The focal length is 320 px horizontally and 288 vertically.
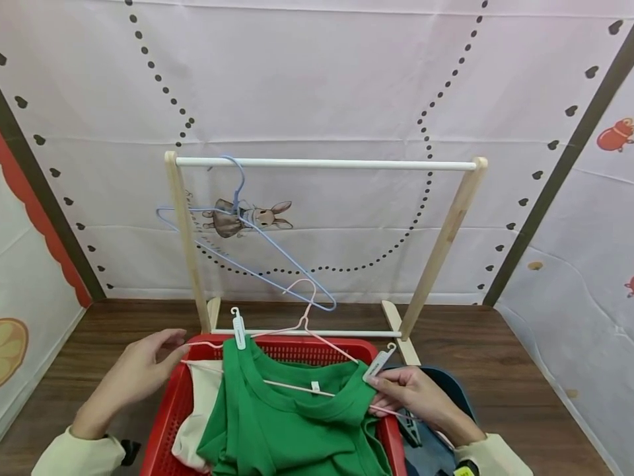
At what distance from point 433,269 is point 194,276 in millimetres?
418

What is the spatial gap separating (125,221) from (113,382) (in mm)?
351

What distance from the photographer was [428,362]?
675 mm

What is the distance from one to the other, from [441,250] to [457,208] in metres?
0.090

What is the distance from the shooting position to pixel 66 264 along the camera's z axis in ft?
2.075

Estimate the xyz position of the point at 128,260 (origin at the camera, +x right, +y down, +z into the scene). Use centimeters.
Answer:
(-41.2, 5.4, 67.3)

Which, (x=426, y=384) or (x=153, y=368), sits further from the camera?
(x=426, y=384)

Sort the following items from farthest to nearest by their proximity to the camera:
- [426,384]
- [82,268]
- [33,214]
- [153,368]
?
[82,268] > [33,214] > [426,384] > [153,368]

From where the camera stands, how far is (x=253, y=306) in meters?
0.771

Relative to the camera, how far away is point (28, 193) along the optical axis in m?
0.534

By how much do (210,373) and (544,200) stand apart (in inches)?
27.59

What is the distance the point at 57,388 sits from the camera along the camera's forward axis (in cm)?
55.5

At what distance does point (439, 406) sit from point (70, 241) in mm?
739

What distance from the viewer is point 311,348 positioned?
586mm

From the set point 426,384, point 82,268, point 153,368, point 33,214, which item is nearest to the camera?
point 153,368

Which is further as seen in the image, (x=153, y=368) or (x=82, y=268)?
(x=82, y=268)

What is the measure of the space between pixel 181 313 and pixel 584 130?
0.905m

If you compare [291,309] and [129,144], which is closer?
[129,144]

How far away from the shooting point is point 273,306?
2.551 feet

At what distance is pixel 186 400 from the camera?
0.501m

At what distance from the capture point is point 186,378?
510 mm

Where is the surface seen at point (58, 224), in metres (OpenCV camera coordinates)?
(-0.512, -0.029, 0.601)

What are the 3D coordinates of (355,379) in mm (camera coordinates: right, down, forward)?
(58, 239, 494)
